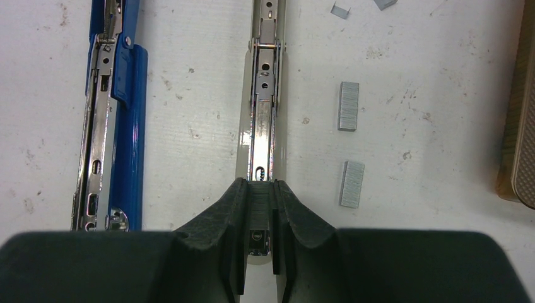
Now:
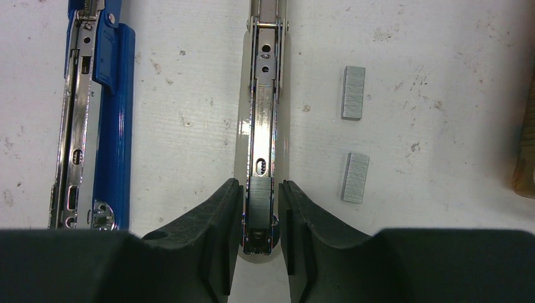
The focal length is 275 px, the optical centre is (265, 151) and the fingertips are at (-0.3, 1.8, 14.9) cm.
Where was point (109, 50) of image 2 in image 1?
[125, 69]
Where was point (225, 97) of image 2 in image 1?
[231, 111]
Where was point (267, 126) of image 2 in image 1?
[266, 137]
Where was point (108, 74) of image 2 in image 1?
[124, 91]
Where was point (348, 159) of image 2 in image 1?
[345, 167]
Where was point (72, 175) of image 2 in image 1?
[91, 184]
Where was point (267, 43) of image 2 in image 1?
[267, 62]
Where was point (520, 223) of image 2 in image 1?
[505, 225]
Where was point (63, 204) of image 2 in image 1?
[83, 210]
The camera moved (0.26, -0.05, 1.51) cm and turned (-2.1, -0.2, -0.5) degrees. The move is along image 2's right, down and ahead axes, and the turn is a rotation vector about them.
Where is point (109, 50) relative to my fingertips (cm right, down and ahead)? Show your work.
Match in image 1: (125, 69)
Lens distortion: small
Without the rotation = (125, 69) rotated by (2.1, 0.2, 0.5) degrees = (125, 57)
Shift in x = 125 − 109 = 16 px
Pixels from centre = 125 − 265 = -140 px
Depth = (focal length × move right − pixels from centre × move ahead) / shift = (275 × 0.26 − (-140) × 1.51) / 16 = (71.5 − (-211.4)) / 16 = 282.9 / 16 = 17.7 cm
Right of the camera = (x − centre x) × depth / focal length = (109 − 265) × 17.7 / 275 = -10.0 cm
Down from the camera = (y − centre y) × depth / focal length = (50 − 151) × 17.7 / 275 = -6.5 cm
From the fingertips = (right, down, depth) − fingertips = (-10.0, -6.5, 17.7) − (-0.3, 1.8, 14.9) = (-9.7, -8.3, 2.8) cm
Would the fingertips close on that exact spot? no
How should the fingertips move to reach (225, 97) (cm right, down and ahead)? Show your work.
Match in image 1: (231, 111)
Lens distortion: small
Without the rotation = (231, 111) rotated by (2.1, 0.2, 0.5) degrees = (232, 100)
Shift in x = 232 − 225 = 7 px, too small to triangulate
Depth by eye ≈ 18.8 cm
Right of the camera = (x − centre x) × depth / focal length = (225 − 265) × 18.8 / 275 = -2.7 cm
Down from the camera = (y − centre y) × depth / focal length = (97 − 151) × 18.8 / 275 = -3.7 cm
From the fingertips = (right, down, depth) − fingertips = (-2.7, -3.7, 18.8) − (-0.3, 1.8, 14.9) = (-2.4, -5.5, 3.9) cm
Would the fingertips close on that exact spot? no
